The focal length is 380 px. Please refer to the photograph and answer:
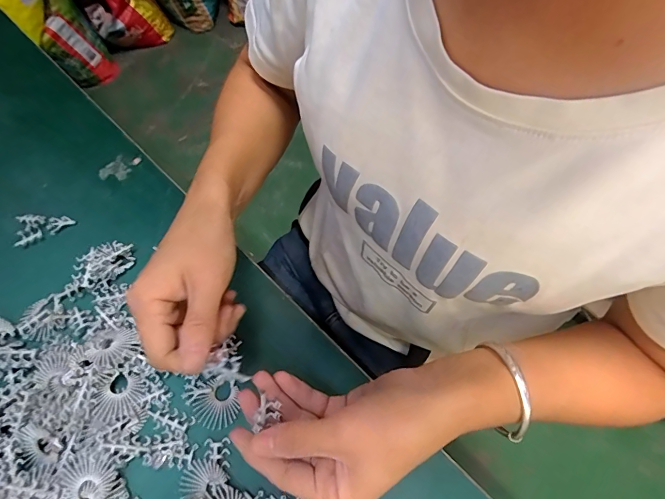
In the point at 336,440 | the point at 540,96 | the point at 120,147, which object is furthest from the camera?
the point at 120,147

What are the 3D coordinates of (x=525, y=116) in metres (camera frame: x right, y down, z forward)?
(0.090, -0.062, 0.174)

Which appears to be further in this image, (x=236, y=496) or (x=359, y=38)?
(x=236, y=496)

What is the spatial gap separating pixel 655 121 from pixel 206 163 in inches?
10.52

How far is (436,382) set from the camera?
0.734 ft

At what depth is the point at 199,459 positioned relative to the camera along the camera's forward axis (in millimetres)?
313

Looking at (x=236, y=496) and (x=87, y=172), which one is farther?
(x=87, y=172)

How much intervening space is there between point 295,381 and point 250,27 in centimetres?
30.3

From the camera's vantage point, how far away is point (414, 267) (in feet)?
0.81

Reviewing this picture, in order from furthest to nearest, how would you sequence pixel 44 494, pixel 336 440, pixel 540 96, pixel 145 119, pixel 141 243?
pixel 145 119 > pixel 141 243 > pixel 44 494 > pixel 336 440 > pixel 540 96

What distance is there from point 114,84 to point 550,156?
5.837ft

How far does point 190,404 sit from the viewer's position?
1.100 ft

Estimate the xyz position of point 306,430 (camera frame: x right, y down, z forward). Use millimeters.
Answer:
(-14, 101, 212)

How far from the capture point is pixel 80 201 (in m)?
0.42

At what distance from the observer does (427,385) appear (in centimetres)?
22.1

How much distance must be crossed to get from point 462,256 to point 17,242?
43.8cm

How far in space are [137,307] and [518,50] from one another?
0.24 metres

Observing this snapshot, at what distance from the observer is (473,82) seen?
7.04 inches

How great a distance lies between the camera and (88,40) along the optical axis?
4.908ft

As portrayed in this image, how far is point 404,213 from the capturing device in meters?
0.23

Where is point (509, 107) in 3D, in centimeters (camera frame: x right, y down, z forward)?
(8.3, -6.7, 17.5)

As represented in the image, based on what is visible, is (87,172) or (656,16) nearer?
(656,16)

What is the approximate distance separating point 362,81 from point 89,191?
35.5 centimetres
